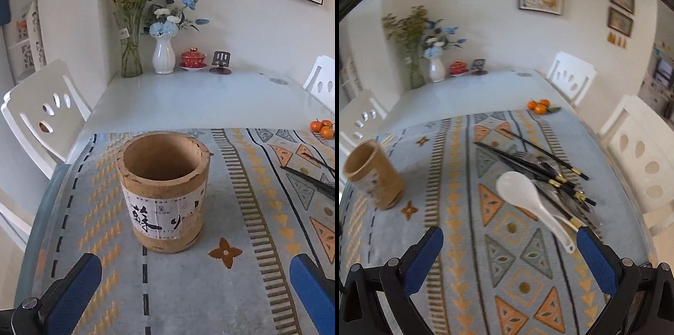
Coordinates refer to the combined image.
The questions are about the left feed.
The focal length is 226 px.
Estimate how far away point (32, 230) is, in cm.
28.3
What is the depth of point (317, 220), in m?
0.32
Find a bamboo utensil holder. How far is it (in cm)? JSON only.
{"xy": [165, 190], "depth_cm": 19.8}
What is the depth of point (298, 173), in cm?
38.5
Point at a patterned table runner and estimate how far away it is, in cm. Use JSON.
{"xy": [197, 330], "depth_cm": 20.9}
